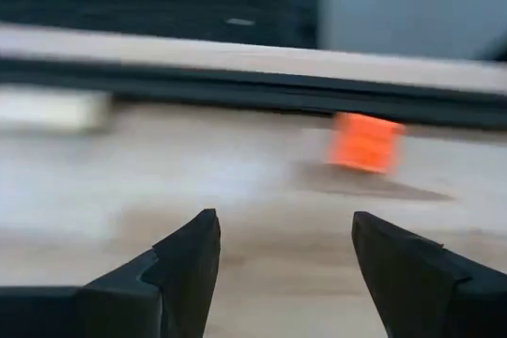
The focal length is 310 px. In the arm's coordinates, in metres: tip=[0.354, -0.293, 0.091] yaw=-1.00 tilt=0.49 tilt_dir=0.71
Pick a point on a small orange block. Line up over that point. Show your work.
Small orange block: at (367, 141)
Where the gripper would land: (288, 217)
Gap right in the image ≈ 0.047 m
Gap up in the image ≈ 0.046 m
Image right, in the arm's axes = (cos(yaw), sin(yaw)) = (cos(-1.00), sin(-1.00)) = (0.540, -0.841)
Image up, in the arm's axes = (-sin(yaw), cos(yaw)) = (0.841, 0.540)
Move = gap right * image right + gap up * image up = 0.047 * (0.540, -0.841) + 0.046 * (0.841, 0.540) = (0.064, -0.015) m
Target = tip + move = (0.354, -0.293) + (0.064, -0.015) = (0.418, -0.308) m
Length of the move = sqrt(0.064^2 + (-0.015)^2) = 0.066 m
Lined up already (within 0.02 m)? 0.066 >= 0.02, so no
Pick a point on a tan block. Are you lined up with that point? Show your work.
Tan block: at (40, 107)
Where the gripper would land: (288, 217)
Gap right in the image ≈ -0.160 m
Gap up in the image ≈ 0.071 m
Image right, in the arm's axes = (cos(yaw), sin(yaw)) = (cos(-1.00), sin(-1.00)) = (0.540, -0.841)
Image up, in the arm's axes = (-sin(yaw), cos(yaw)) = (0.841, 0.540)
Move = gap right * image right + gap up * image up = -0.160 * (0.540, -0.841) + 0.071 * (0.841, 0.540) = (-0.027, 0.173) m
Target = tip + move = (0.354, -0.293) + (-0.027, 0.173) = (0.327, -0.120) m
Length of the move = sqrt((-0.027)^2 + 0.173^2) = 0.175 m
Lined up (within 0.02 m)? 0.175 >= 0.02, so no
